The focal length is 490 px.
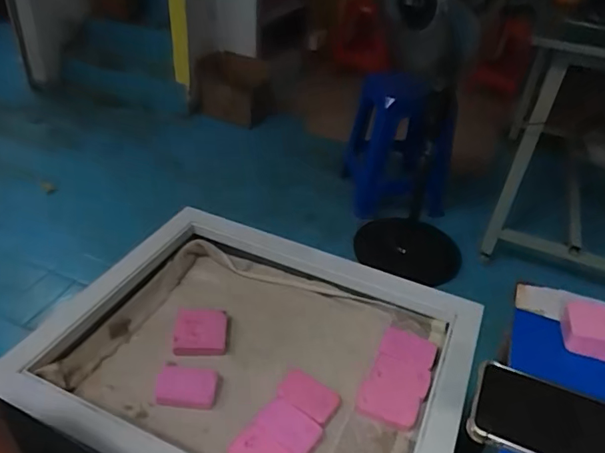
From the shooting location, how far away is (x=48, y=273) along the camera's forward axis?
1.607 meters

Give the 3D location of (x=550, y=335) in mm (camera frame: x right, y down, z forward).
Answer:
(240, 106, 474)

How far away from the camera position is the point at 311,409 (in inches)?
22.66

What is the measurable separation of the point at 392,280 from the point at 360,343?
0.361ft

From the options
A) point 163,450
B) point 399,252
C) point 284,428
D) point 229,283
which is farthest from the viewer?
point 399,252

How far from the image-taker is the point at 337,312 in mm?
728

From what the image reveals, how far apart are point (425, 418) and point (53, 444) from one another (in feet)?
1.267

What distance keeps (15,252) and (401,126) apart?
4.673ft

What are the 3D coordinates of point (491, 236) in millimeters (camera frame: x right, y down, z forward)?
(646, 35, 1672)

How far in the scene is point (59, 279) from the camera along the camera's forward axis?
1598 millimetres

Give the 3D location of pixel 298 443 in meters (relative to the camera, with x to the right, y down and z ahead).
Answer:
(-0.004, 0.241, 0.544)

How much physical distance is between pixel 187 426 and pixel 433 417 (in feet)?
0.926

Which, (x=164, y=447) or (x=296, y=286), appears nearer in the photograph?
(x=164, y=447)

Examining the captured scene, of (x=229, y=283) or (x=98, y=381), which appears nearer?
(x=98, y=381)

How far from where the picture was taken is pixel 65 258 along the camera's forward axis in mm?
1668

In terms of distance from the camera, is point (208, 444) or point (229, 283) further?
point (229, 283)

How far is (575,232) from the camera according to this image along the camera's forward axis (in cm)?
162.1

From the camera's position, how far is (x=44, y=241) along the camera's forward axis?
1.691 metres

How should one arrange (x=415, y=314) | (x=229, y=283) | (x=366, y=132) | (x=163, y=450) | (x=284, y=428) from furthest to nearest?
1. (x=366, y=132)
2. (x=229, y=283)
3. (x=415, y=314)
4. (x=284, y=428)
5. (x=163, y=450)

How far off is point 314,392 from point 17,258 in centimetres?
139.1

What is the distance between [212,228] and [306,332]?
0.808 feet

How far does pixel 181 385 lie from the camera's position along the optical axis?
602 millimetres

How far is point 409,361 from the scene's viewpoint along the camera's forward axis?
2.112 ft
